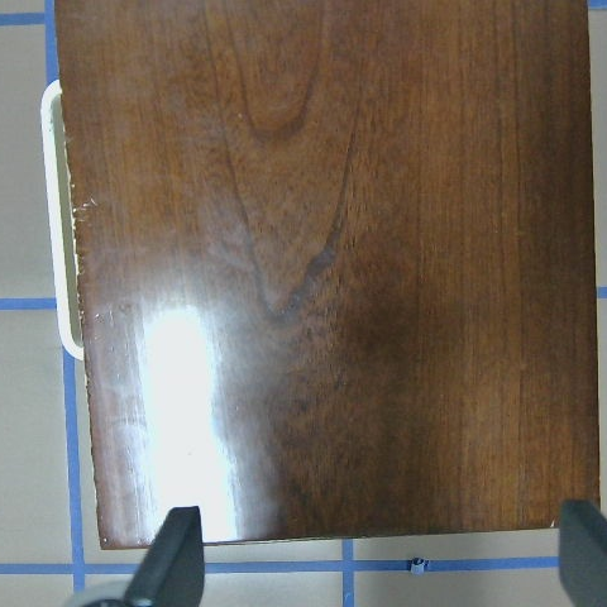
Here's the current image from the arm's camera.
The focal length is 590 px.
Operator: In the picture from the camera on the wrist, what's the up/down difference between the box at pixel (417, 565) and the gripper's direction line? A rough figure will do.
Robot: 8 in down.
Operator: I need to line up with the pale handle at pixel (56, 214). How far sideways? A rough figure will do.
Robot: 8 in to the left.
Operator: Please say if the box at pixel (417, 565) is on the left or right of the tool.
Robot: Right.
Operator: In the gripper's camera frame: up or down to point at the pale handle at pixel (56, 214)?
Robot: Up.
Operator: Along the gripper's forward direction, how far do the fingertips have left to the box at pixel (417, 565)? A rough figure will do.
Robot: Approximately 13 in.
